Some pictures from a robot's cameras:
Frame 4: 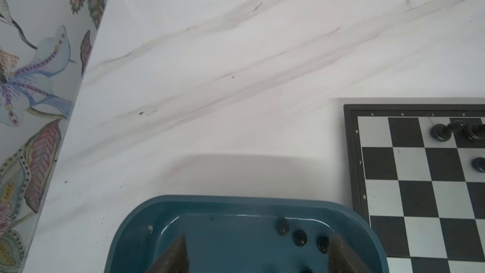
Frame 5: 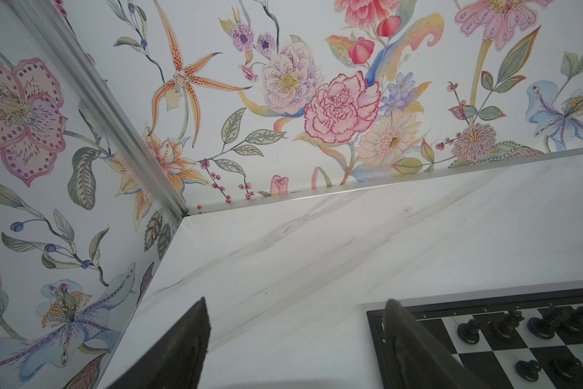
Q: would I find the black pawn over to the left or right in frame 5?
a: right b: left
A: a: right
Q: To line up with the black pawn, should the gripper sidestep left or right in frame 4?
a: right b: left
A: a: right
